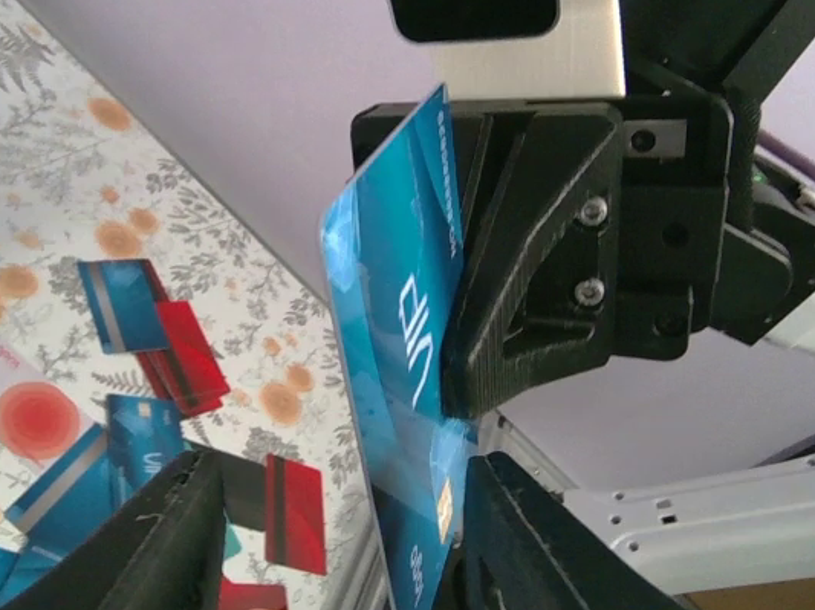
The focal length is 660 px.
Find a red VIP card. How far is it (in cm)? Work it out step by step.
Location: (292, 480)
Endpoints: (295, 462), (295, 567)
Apparent size = 567 - 462 = 105 px
Physical size ≈ 8.0 cm
Distance = focal length * physical size / apparent size = 660 * 8.0 / 105 = 50.3 cm
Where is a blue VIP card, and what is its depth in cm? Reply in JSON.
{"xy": [392, 220], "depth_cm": 9.3}
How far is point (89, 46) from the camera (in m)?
0.74
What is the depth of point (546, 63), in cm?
16.9
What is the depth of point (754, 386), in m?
0.65
